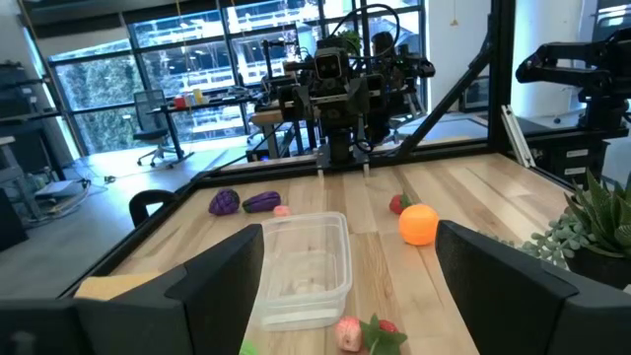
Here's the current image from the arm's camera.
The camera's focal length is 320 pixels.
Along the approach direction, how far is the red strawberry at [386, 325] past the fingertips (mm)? Something like 130 millimeters.
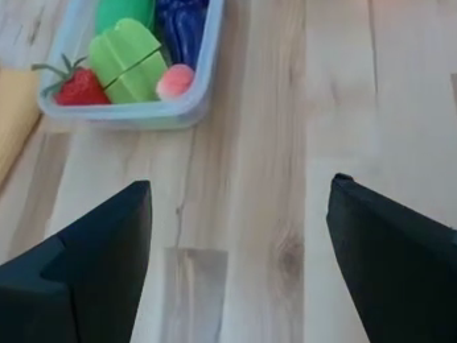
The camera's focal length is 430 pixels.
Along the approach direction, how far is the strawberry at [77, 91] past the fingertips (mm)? Something like 169 millimeters.
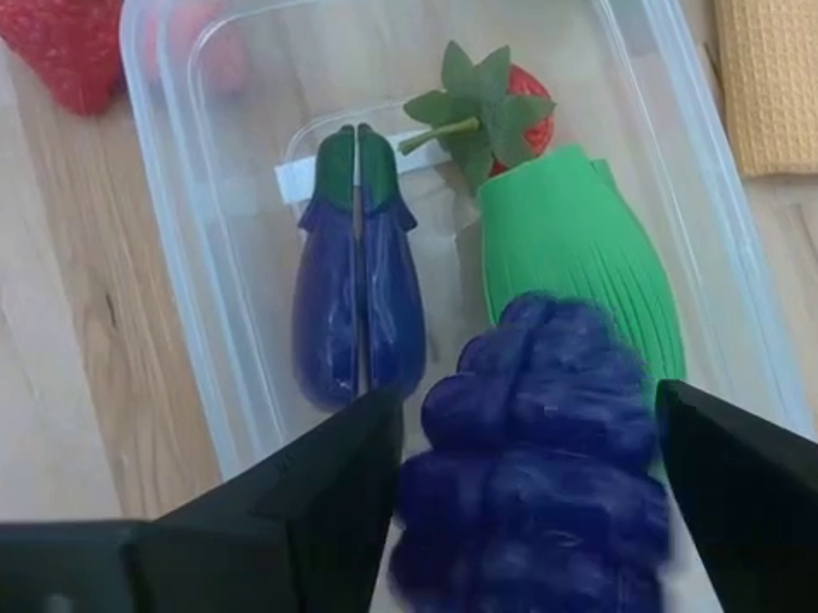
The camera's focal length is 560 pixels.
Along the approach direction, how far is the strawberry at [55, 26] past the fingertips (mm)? Something like 55 millimeters.
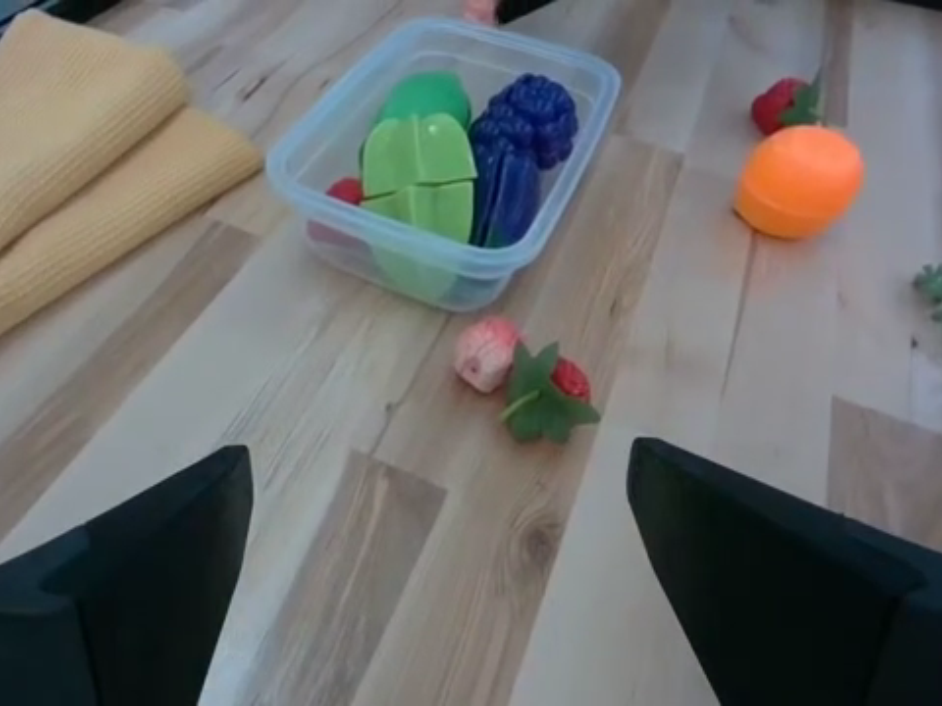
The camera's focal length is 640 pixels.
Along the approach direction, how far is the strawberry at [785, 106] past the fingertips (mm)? Something like 300 millimeters.
